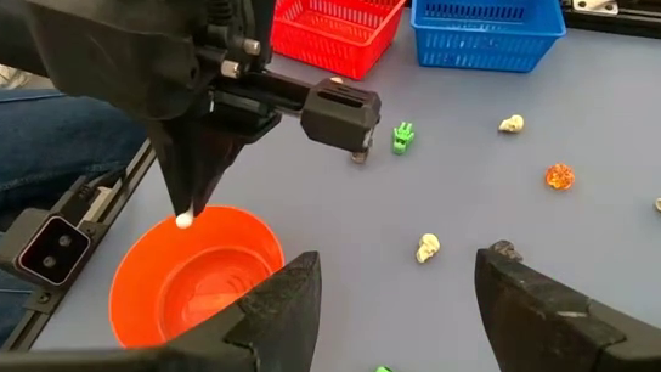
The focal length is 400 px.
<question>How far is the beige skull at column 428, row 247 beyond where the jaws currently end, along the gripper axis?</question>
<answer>19 centimeters or so.</answer>
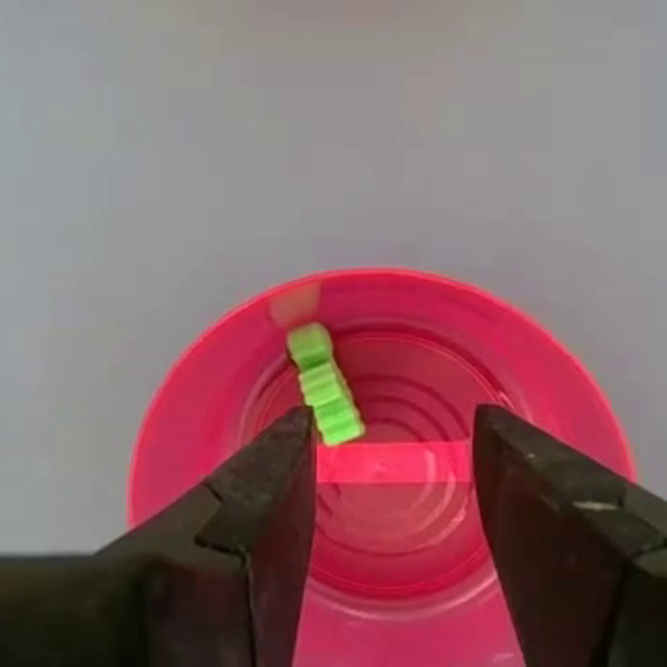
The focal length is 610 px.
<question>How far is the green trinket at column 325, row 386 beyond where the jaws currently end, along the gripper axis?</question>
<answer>5 centimeters or so.</answer>
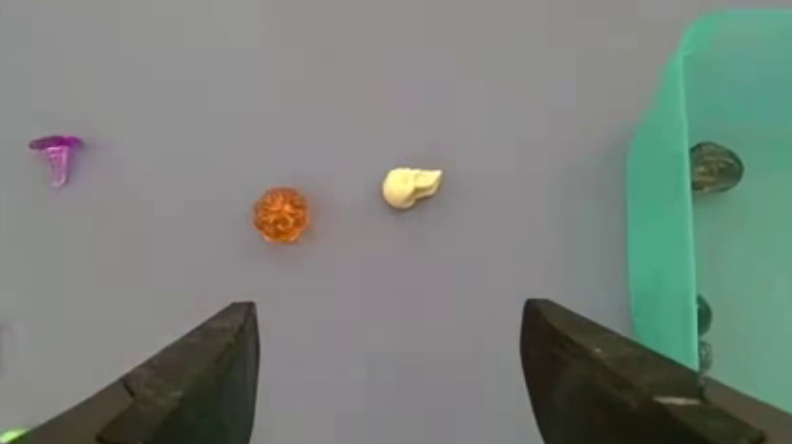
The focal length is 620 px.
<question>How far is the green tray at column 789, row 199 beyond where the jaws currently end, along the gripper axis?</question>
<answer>14 centimeters or so.</answer>
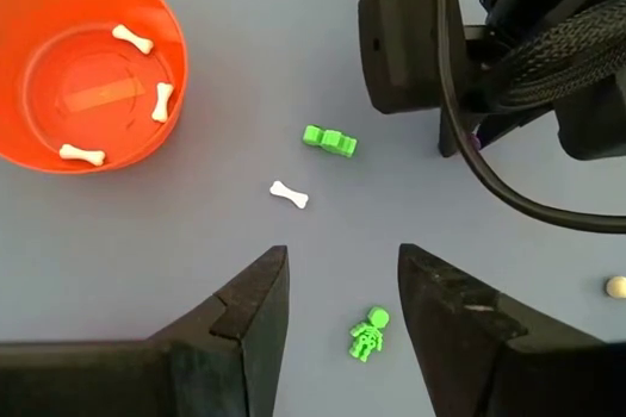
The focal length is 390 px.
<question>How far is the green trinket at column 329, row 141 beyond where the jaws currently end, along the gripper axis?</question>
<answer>15 centimeters or so.</answer>
